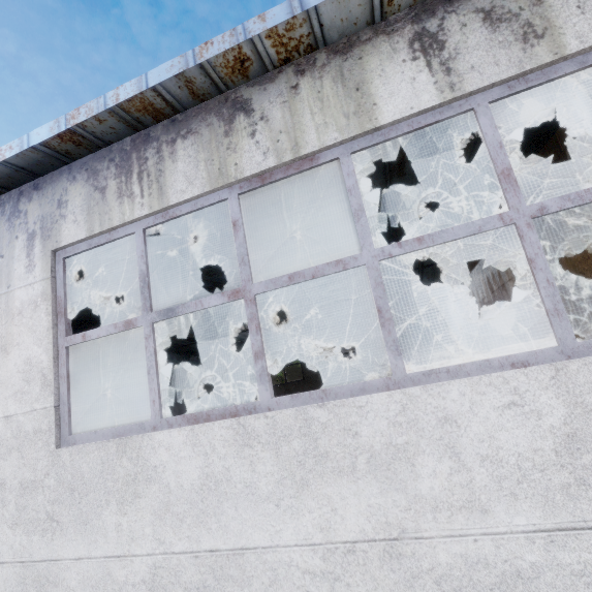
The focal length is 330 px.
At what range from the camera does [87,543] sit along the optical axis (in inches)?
116

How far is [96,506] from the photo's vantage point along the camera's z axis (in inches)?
118

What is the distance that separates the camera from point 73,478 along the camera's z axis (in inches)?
123

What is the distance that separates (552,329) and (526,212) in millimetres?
843

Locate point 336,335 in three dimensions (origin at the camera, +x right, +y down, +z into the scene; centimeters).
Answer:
(234, 226, 1888)

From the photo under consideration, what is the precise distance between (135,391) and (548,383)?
1729 cm

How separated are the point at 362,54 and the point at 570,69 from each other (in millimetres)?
1595

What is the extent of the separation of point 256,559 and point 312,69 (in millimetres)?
4135

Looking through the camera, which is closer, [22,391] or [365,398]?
[365,398]

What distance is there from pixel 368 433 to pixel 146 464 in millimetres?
1978

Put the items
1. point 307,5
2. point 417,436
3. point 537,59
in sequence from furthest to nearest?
point 307,5, point 537,59, point 417,436

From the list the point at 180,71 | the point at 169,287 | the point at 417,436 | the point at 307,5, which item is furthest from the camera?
the point at 169,287

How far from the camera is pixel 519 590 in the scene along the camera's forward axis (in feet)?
6.38

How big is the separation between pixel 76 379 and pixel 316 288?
1031 centimetres

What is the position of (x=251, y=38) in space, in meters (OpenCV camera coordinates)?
(-0.37, -2.17, 2.85)

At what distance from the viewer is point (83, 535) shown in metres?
2.98

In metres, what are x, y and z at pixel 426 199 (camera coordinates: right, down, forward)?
(2.96, -2.17, 7.47)

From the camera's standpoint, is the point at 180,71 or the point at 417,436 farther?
the point at 180,71

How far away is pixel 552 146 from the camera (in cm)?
591

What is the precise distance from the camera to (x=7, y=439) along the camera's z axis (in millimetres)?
3474

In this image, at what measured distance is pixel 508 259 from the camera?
925 centimetres

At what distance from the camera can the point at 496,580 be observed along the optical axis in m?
1.99

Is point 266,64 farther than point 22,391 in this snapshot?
No
